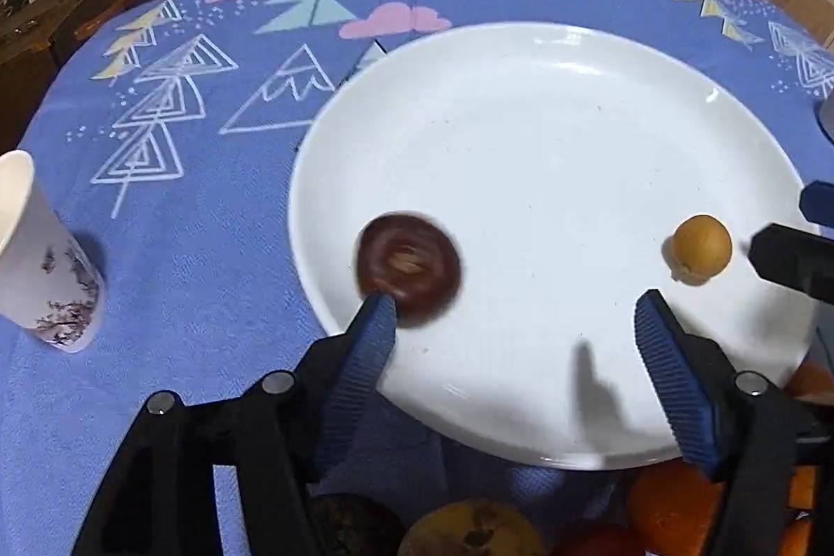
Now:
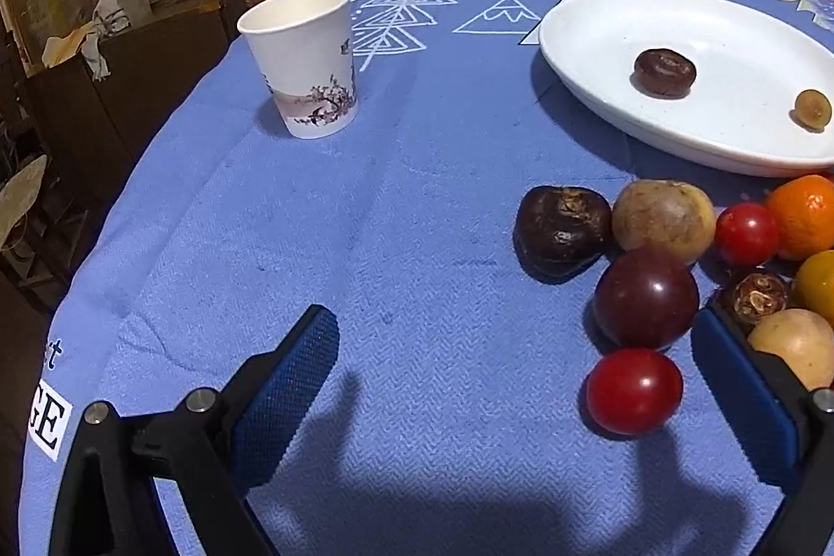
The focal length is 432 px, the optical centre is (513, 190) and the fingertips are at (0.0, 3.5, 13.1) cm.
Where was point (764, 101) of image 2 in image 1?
[636, 212]
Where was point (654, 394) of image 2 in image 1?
out of view
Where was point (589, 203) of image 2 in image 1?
[368, 539]
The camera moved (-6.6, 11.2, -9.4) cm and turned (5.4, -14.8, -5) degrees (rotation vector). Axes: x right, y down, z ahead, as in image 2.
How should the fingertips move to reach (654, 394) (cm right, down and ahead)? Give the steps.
Same point in image 1: out of view, so can't triangulate
Depth ≈ 12.3 cm
Right of the camera ≈ 4.5 cm
Down from the camera ≈ 6.6 cm
Offset = (right, down, depth) − fingertips = (4.5, 6.6, 12.3) − (0.0, 3.5, 13.1) = (4.5, 3.1, -0.8) cm
Between the fingers? no
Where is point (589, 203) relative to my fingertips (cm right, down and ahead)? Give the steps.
Same point in image 1: (368, 539)
Lens distortion: too large to triangulate
Depth ≈ 19.1 cm
Right of the camera = (x − centre x) × depth ÷ focal length = (589 − 513) × 19.1 ÷ 432 = 3.4 cm
Down from the camera = (y − centre y) × depth ÷ focal length = (203 − 190) × 19.1 ÷ 432 = 0.6 cm
Offset = (right, down, depth) − fingertips = (3.4, 0.6, 19.1) − (0.0, 3.5, 13.1) = (3.4, -2.9, 6.0) cm
Between the fingers? no
